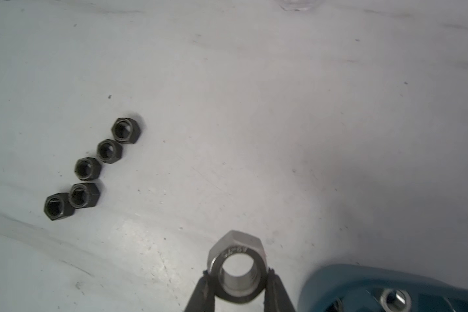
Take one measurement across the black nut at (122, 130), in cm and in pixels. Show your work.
Real span ≈ 2.8 cm
Opposite edges: (111, 130), (140, 130)
Apparent span = 140 − 111 = 29 px
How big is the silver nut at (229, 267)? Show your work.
Real span ≈ 2.4 cm
Opposite edges: (208, 271), (266, 262)
Apparent span = √((266 − 208)² + (271 − 262)²) = 59 px
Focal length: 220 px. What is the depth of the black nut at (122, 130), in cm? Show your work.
Distance from the camera = focal length × real span ÷ apparent span = 220 × 2.8 ÷ 29 = 21.2 cm
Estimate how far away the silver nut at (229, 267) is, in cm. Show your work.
Distance from the camera = focal length × real span ÷ apparent span = 220 × 2.4 ÷ 59 = 8.9 cm
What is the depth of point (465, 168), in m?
0.199
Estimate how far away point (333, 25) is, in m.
0.223
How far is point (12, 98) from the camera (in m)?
0.247
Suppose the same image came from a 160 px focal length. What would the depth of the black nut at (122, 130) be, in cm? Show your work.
Distance from the camera = focal length × real span ÷ apparent span = 160 × 2.8 ÷ 29 = 15.4 cm
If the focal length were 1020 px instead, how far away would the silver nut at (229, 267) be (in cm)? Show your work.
Distance from the camera = focal length × real span ÷ apparent span = 1020 × 2.4 ÷ 59 = 41.5 cm
